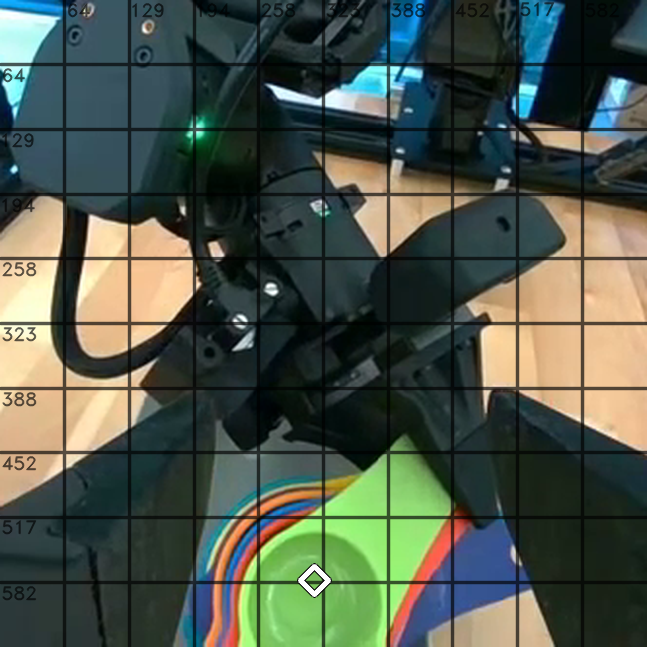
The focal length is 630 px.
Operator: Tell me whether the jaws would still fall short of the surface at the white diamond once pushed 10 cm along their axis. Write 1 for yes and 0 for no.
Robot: 0
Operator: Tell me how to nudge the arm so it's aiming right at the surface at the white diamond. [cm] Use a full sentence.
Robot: In its own frame, the gripper should go toward the surface at the white diamond by 0.2 cm left and 11.9 cm down.
